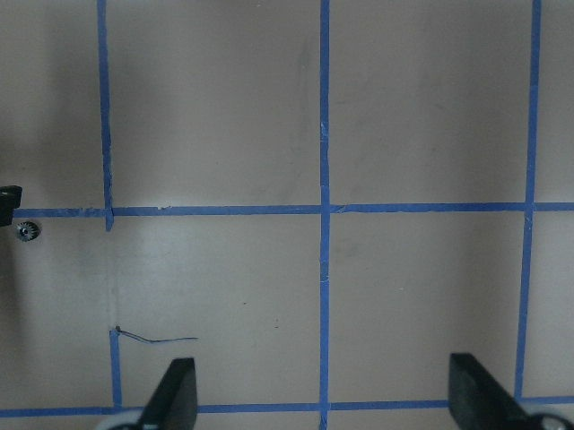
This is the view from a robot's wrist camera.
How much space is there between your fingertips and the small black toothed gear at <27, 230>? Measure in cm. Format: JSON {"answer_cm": 44.2}
